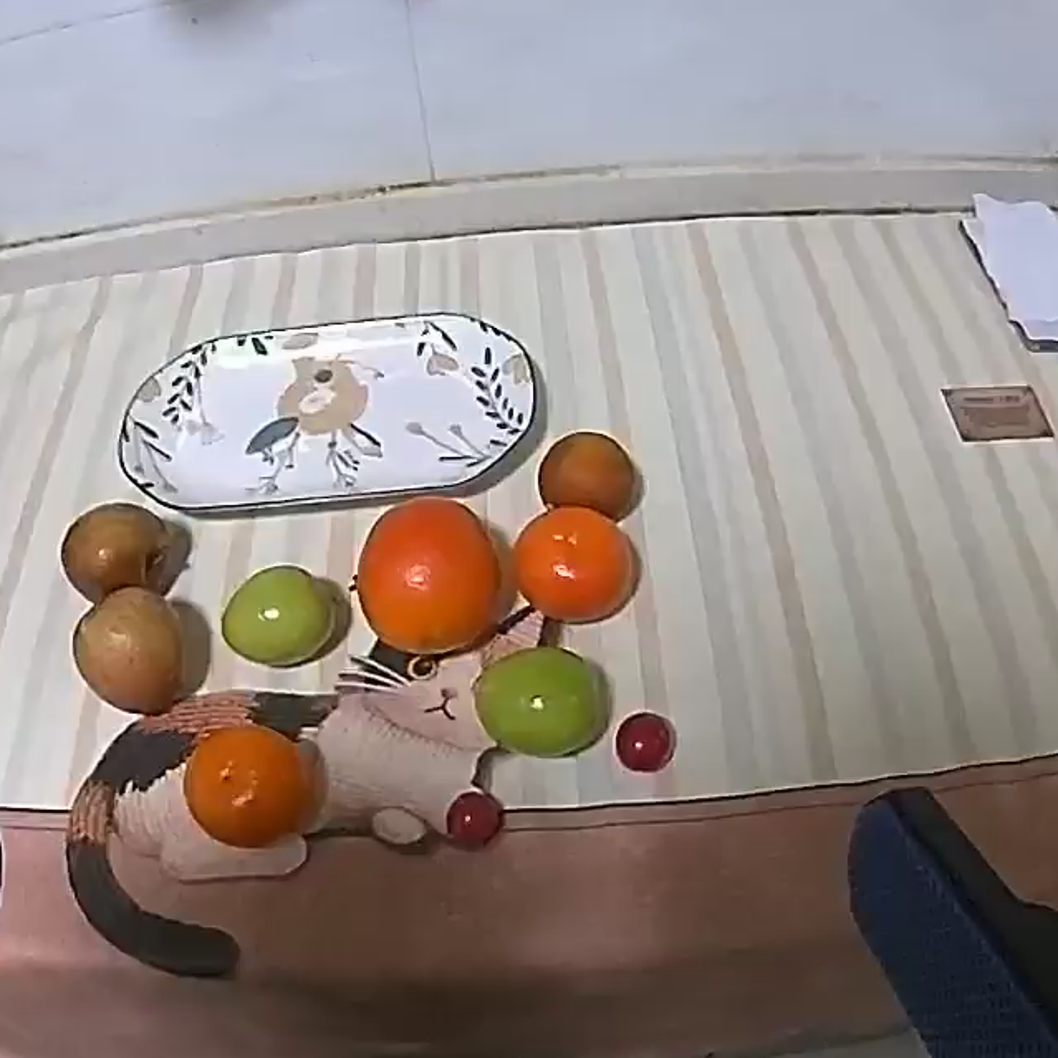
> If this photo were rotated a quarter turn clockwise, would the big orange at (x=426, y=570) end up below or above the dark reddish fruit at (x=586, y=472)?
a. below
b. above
b. above
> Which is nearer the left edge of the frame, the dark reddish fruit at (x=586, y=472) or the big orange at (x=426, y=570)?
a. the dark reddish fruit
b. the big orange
b. the big orange
